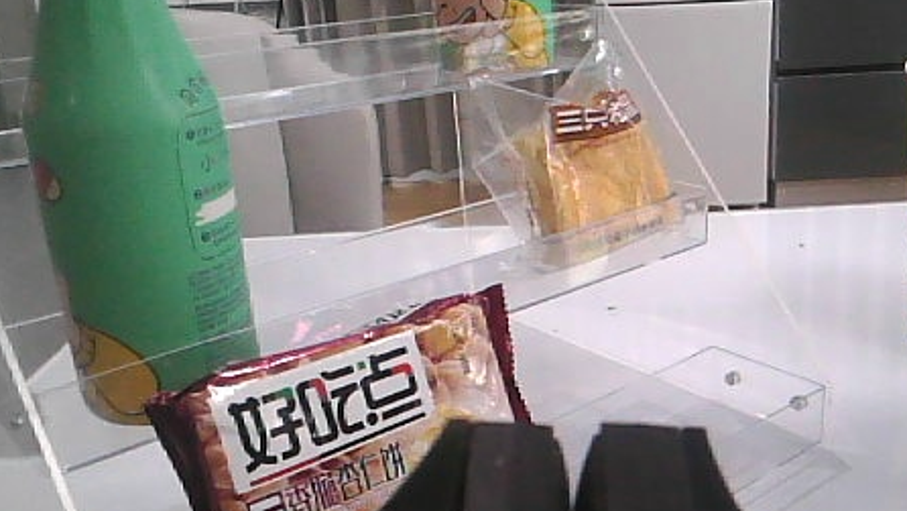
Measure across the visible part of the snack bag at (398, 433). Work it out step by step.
Real size ≈ 13.3 cm
Opposite edges: (193, 506), (518, 392)
Size in pixels = sqrt((518 - 193)^2 + (506 - 392)^2) = 344 px
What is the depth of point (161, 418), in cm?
33.5
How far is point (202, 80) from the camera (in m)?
0.361
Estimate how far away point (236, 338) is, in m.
0.373
